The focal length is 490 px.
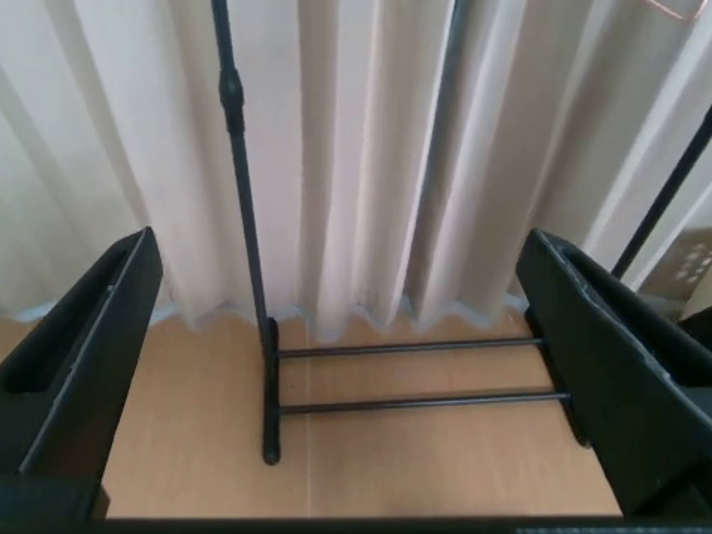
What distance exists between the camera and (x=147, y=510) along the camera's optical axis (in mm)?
1032

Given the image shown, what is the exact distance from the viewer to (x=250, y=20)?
760 mm

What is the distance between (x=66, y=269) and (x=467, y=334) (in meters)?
1.08

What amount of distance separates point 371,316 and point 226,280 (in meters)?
0.41

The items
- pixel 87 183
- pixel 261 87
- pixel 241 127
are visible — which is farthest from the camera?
pixel 87 183

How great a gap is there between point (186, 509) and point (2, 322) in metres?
0.85

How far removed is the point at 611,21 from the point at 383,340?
859 mm

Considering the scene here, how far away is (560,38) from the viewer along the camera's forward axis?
84.3 cm

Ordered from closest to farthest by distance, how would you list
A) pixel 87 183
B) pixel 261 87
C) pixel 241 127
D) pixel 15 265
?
pixel 241 127
pixel 261 87
pixel 87 183
pixel 15 265

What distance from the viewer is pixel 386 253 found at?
1187 mm

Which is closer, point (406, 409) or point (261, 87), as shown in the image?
point (261, 87)

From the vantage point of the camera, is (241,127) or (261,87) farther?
(261,87)

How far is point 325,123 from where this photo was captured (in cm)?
89.9

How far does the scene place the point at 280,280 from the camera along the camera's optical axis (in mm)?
1262

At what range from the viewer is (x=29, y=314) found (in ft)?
4.45

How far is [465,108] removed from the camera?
0.90 m

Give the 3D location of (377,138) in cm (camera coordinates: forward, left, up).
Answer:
(99.1, -4.1, 25.8)

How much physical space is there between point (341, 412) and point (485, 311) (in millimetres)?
478

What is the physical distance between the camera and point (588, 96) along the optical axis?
0.98m

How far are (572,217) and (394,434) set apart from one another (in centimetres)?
65.0

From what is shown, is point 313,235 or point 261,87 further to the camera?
point 313,235

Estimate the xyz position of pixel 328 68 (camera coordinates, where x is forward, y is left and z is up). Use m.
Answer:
(0.821, 0.048, 0.334)

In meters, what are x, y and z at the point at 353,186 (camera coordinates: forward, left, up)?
(1.048, 0.007, 0.172)
